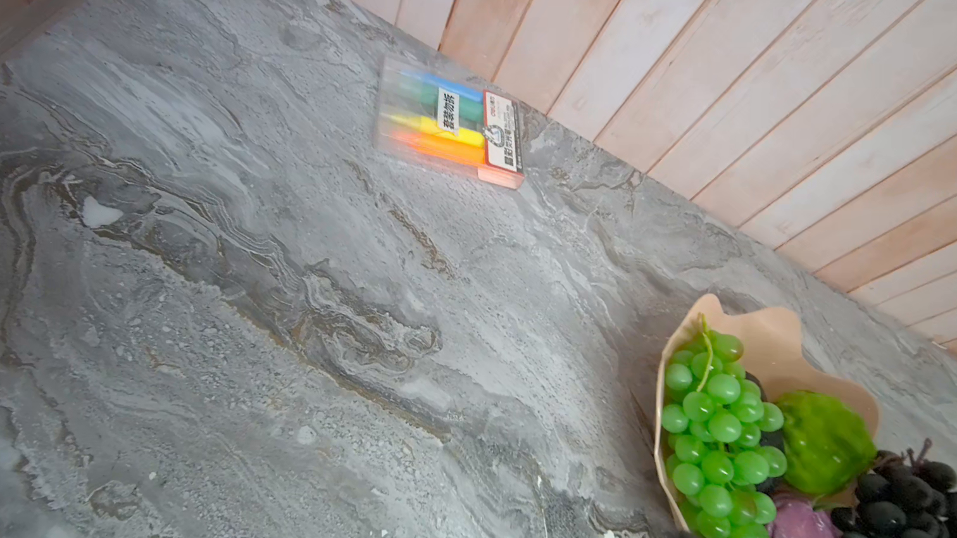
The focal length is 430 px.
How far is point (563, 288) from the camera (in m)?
0.37
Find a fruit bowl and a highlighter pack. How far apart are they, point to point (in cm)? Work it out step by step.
Fruit bowl: pixel (768, 330), depth ~ 35.1 cm
Highlighter pack: pixel (447, 125), depth ~ 37.2 cm
Difference across the image ~ 31.3 cm
Depth difference = 37.2 - 35.1 = 2.1 cm
Straight-line distance = sqrt(difference across the image**2 + depth difference**2) = sqrt(31.3**2 + 2.1**2) = 31.4 cm
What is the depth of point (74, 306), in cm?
23.5
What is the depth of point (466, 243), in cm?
35.0
